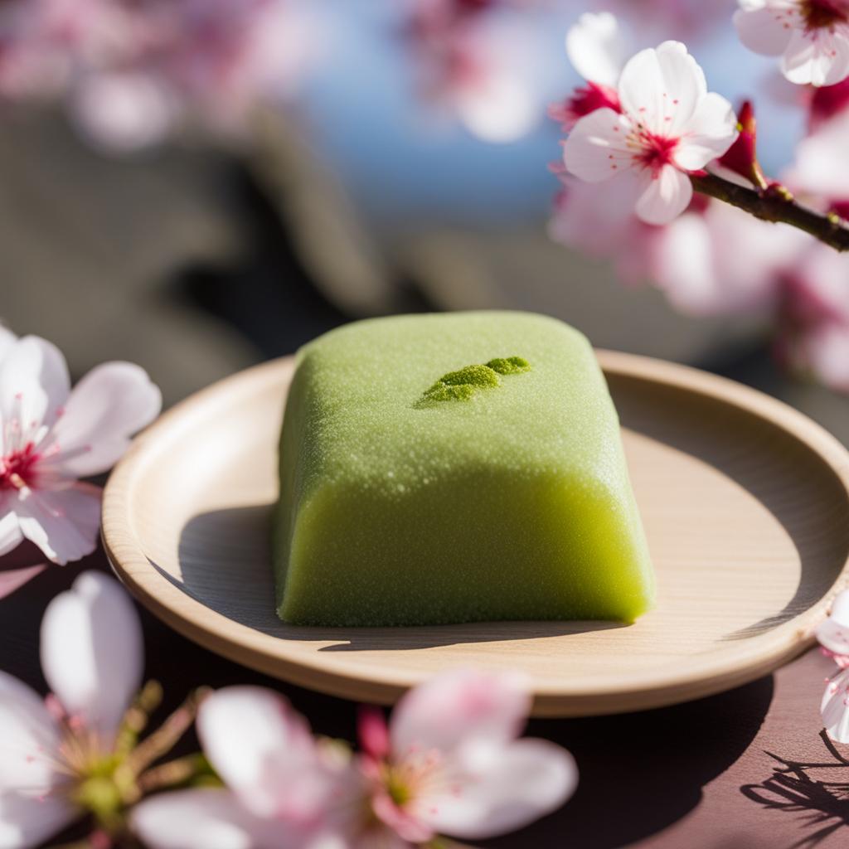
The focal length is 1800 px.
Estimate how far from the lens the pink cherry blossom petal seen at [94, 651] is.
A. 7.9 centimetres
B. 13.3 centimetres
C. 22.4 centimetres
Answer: C
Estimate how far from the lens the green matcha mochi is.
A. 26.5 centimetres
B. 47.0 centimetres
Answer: A
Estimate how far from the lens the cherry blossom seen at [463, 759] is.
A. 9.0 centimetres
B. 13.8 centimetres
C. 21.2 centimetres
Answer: C
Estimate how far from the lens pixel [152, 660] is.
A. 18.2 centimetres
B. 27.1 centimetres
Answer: B
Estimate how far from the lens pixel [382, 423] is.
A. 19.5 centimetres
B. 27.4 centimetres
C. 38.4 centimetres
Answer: B
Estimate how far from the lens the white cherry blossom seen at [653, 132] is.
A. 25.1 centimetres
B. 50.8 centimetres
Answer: A
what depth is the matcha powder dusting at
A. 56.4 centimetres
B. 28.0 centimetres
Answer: B
